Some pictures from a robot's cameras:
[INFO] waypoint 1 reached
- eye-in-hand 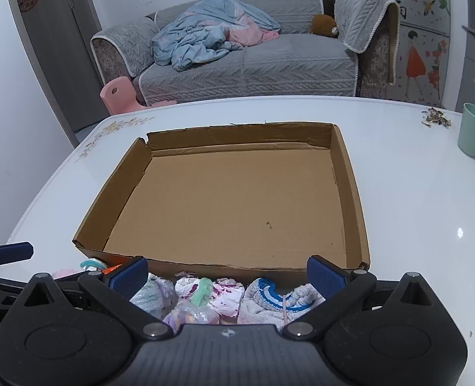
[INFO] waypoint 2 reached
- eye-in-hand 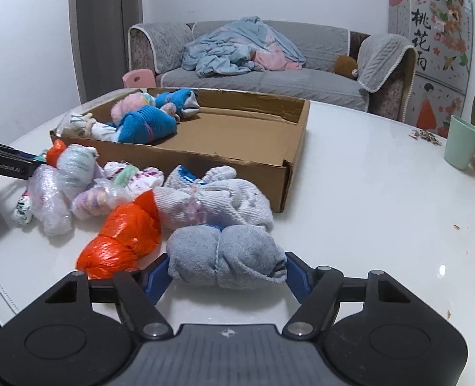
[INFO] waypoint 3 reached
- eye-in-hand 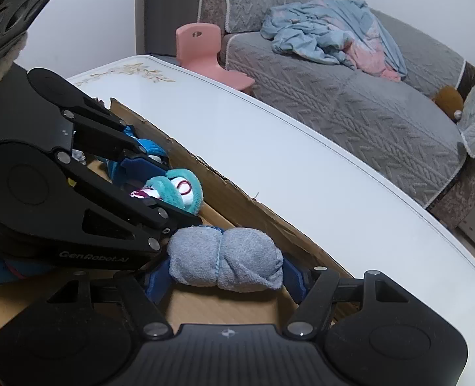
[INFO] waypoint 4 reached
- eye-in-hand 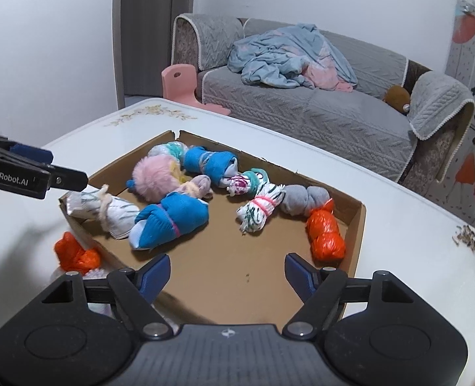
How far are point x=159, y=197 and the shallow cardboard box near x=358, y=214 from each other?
approx. 25.4 cm
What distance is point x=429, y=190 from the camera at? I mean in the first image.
approx. 27.2 cm
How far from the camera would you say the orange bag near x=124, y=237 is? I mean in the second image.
approx. 14.2 cm
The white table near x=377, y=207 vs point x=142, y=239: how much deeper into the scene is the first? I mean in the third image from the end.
approx. 6.8 cm
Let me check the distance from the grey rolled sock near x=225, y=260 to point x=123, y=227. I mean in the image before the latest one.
approx. 5.5 cm
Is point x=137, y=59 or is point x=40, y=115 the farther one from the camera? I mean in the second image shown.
point x=137, y=59
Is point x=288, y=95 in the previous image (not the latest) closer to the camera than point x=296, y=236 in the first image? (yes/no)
no
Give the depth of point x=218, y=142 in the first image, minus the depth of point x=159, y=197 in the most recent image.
9.1 cm
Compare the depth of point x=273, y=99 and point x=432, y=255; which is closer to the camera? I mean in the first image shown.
point x=432, y=255
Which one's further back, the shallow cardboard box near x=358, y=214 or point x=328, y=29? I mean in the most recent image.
point x=328, y=29
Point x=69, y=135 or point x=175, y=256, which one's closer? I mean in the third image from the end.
point x=175, y=256
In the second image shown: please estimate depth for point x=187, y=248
approx. 12.4 cm
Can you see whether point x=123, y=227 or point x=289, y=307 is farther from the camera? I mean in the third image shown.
point x=289, y=307
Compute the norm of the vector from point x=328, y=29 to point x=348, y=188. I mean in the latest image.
approx. 151.1 cm
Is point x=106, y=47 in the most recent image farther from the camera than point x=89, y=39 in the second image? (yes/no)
no
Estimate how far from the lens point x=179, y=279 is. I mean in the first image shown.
approx. 20.9 cm
